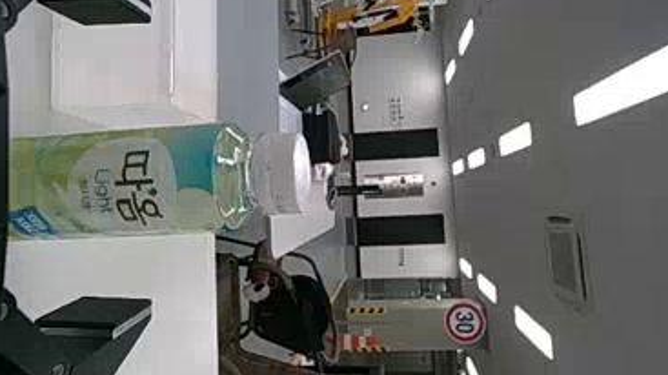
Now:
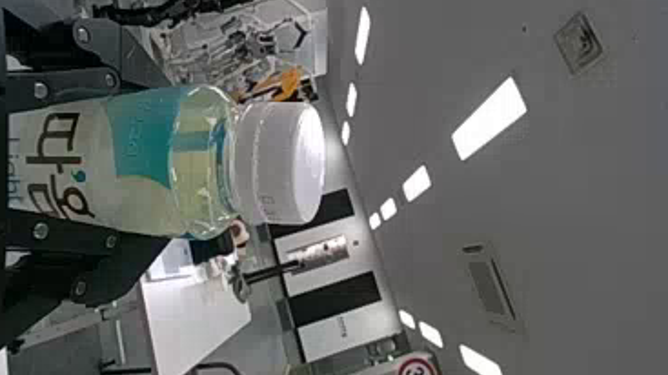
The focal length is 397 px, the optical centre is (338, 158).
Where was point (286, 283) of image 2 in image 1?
[358, 204]
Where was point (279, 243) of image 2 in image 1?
[359, 165]
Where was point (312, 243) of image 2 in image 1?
[390, 173]
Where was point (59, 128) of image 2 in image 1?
moved
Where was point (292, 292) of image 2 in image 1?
[361, 213]
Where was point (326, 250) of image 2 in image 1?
[403, 183]
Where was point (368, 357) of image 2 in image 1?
[418, 290]
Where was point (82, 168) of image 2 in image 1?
moved
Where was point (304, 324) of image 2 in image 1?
[367, 245]
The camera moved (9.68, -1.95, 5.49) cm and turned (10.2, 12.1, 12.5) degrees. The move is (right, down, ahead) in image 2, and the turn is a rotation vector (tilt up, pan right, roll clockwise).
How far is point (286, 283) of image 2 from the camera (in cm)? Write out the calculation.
Match in image 1: (358, 204)
Lens distortion: small
Without the rotation = (358, 204) rotated by (-10.2, -12.1, -12.5) degrees = (291, 282)
Shift in x = 291 - 286 = 5 px, too small to triangulate
Depth by eye ≈ 699.4 cm
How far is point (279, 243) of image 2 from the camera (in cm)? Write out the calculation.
Match in image 1: (359, 165)
Lens distortion: small
Without the rotation = (359, 165) rotated by (-10.2, -12.1, -12.5) degrees = (284, 241)
Shift in x = 284 - 279 = 5 px, too small to triangulate
Depth by eye ≈ 714.3 cm
